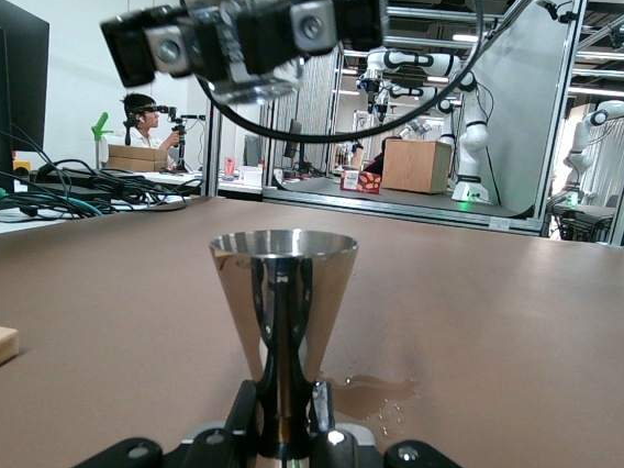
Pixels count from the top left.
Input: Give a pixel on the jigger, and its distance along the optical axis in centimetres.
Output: (283, 296), 10 centimeters
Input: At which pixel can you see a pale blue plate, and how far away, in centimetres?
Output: I don't see the pale blue plate anywhere in the frame.
